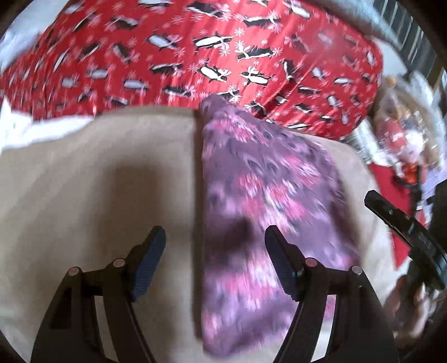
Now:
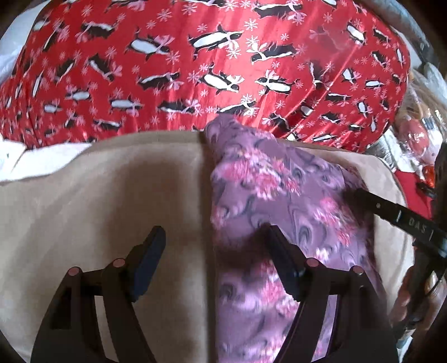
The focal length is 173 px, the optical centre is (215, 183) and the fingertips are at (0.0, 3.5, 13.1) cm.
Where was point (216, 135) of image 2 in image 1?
[208, 107]
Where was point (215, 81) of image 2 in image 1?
[209, 72]
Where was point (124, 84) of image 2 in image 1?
[138, 68]
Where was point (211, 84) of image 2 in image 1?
[205, 74]
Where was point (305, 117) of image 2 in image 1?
[279, 105]
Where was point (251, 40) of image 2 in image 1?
[238, 43]
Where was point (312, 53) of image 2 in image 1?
[286, 55]
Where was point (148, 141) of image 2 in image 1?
[150, 113]
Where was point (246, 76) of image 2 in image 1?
[233, 70]
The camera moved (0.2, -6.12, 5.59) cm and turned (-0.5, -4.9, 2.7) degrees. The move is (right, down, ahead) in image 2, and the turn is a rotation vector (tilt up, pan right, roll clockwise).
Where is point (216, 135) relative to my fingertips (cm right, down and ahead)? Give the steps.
Match in image 1: (208, 107)
Lens distortion: too large to triangulate
Depth by eye ≈ 17.6 cm
Right of the camera = (x - centre x) × depth / focal length = (216 - 215) × 17.6 / 173 = 0.1 cm
Down from the camera = (y - centre y) × depth / focal length = (135 - 183) × 17.6 / 173 = -4.9 cm
From the fingertips = (right, down, depth) - fingertips = (0.1, -4.9, 17.6) - (0.0, 3.5, 13.1) = (0.1, -8.4, 4.5) cm
If I closed now, would that point be between the fingertips? no
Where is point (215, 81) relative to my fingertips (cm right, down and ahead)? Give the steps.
Match in image 1: (209, 72)
Lens distortion: too large to triangulate
Depth by eye ≈ 20.6 cm
Right of the camera ≈ 0.0 cm
Down from the camera ≈ -13.9 cm
From the fingertips = (right, down, depth) - fingertips = (0.0, -13.9, 20.6) - (0.0, 3.5, 13.1) = (0.0, -17.4, 7.5) cm
If I closed now, would that point be between the fingertips? no
